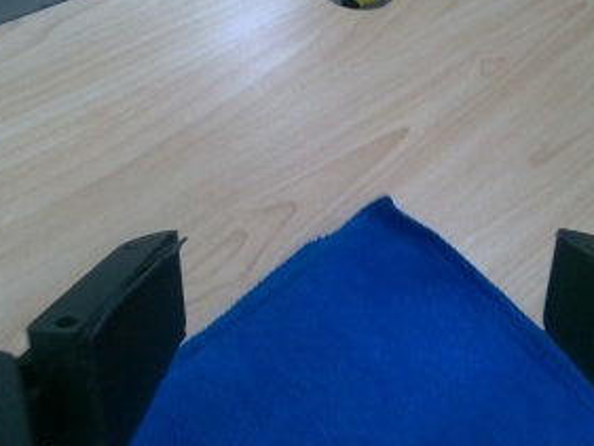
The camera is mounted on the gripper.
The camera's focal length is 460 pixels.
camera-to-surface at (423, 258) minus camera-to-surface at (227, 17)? -78 millimeters.
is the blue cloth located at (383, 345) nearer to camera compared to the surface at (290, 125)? Yes.
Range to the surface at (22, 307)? 173 millimeters.
